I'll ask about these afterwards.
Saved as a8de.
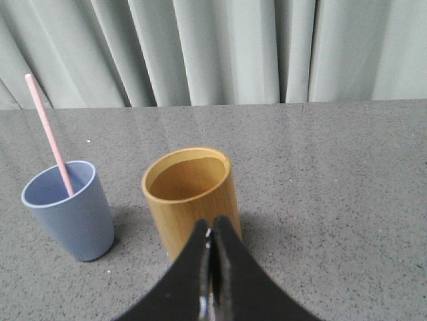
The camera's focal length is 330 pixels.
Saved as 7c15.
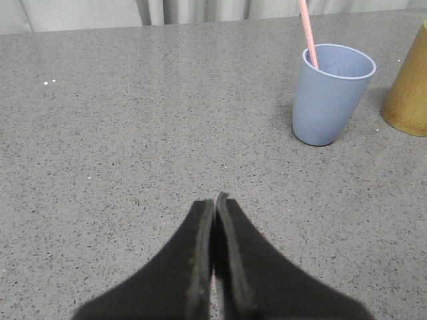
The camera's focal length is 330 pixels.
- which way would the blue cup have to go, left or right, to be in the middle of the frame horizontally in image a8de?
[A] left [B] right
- [B]
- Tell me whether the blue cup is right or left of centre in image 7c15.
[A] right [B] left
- [A]
